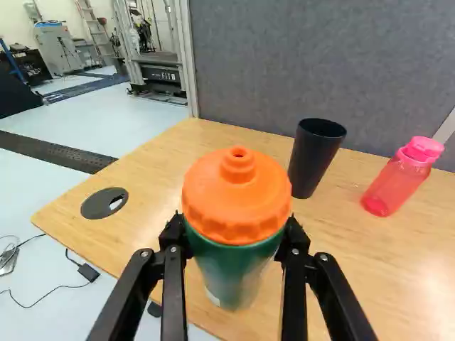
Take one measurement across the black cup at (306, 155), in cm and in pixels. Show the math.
Physical size ≈ 7.7 cm
Endpoints: (293, 148), (328, 166)
Size in the image = √((328 − 293)² + (166 − 148)²) = 39 px
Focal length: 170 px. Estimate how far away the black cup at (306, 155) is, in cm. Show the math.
Distance = focal length × physical size ÷ size in the image = 170 × 7.7 ÷ 39 = 33.6 cm
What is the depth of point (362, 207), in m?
0.40
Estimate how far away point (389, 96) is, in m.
0.49
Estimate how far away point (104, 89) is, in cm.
356.5
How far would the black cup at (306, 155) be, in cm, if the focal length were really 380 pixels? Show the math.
Distance = focal length × physical size ÷ size in the image = 380 × 7.7 ÷ 39 = 75.0 cm
